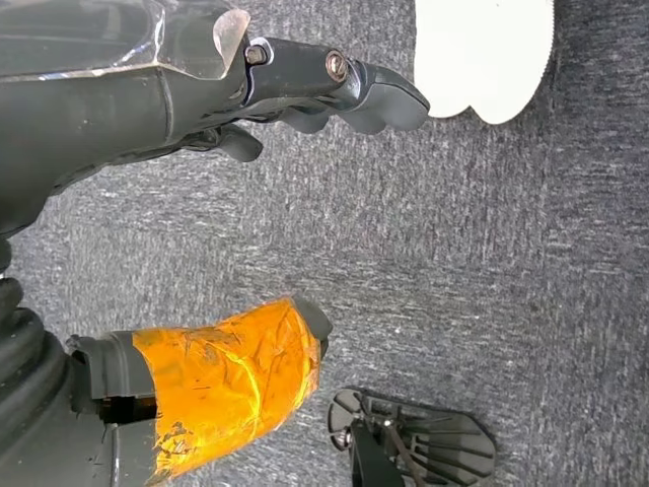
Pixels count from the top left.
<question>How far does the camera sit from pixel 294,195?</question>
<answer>32.8 inches</answer>
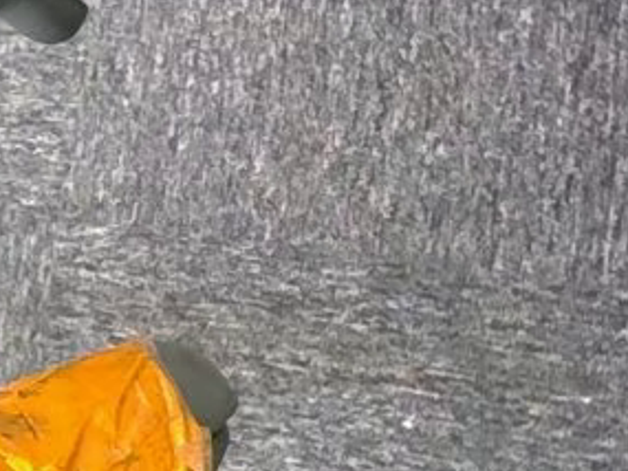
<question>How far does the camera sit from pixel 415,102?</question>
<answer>29.4 inches</answer>
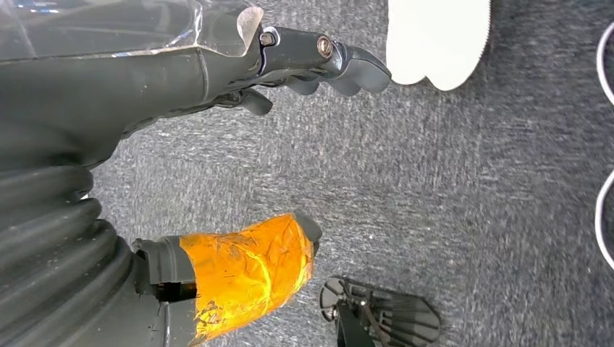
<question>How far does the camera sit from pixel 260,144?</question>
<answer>34.7 inches</answer>
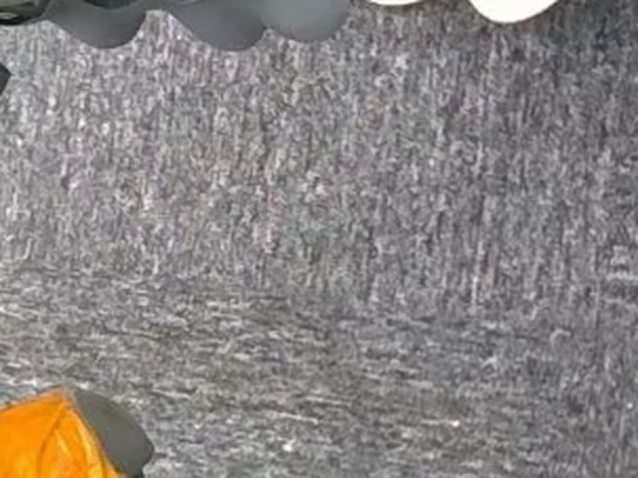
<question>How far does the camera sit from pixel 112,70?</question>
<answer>31.6 inches</answer>
